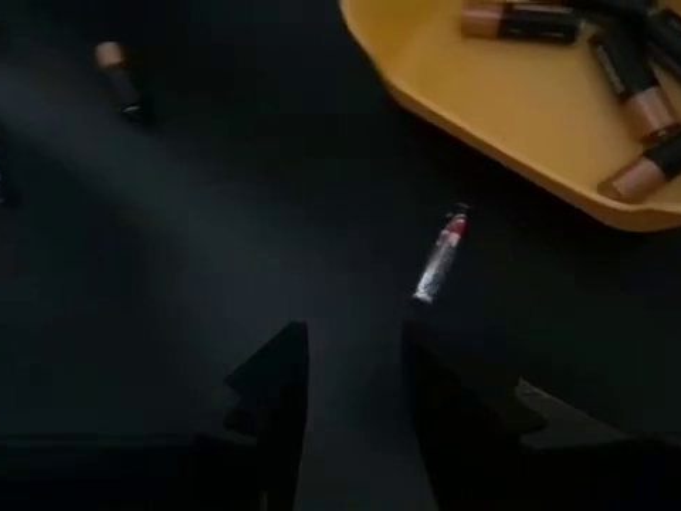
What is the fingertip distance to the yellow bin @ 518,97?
Approx. 14.7cm
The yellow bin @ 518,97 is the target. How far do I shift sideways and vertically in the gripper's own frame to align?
8.0cm right, then 5.1cm up
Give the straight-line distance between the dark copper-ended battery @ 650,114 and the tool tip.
Approx. 15.4cm
